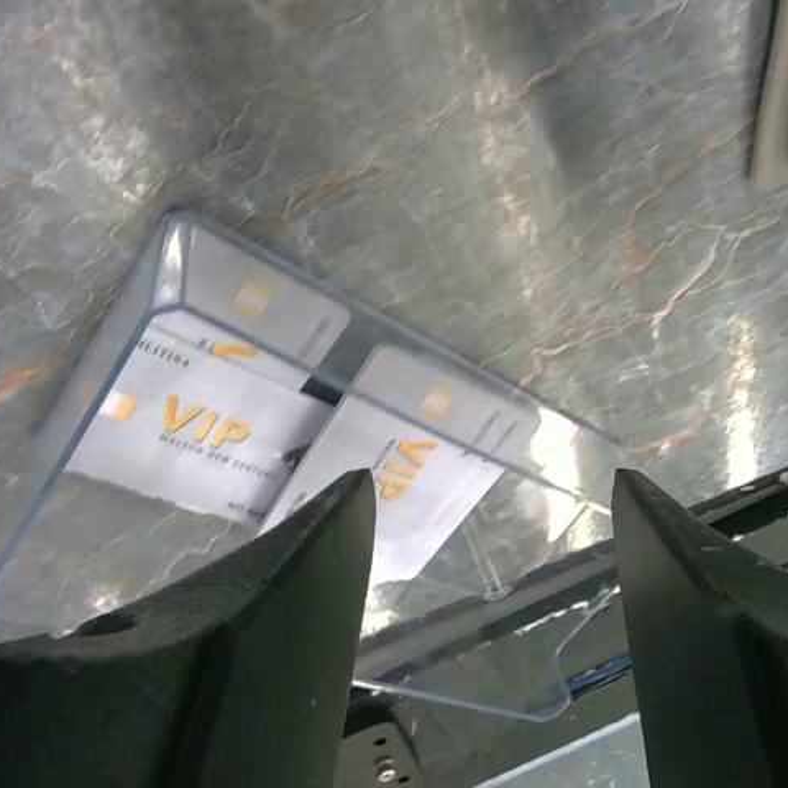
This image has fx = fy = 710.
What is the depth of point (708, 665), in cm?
8.3
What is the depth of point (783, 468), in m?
0.342
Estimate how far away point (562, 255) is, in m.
0.236
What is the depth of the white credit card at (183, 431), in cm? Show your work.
Real span ≈ 6.0 cm
Edge pixels: (108, 397), (287, 478)
Span in pixels = √((287 − 108)² + (478 − 397)²) = 196 px
Depth = focal length × real span ÷ span in pixels = 710 × 6.0 ÷ 196 = 21.7 cm
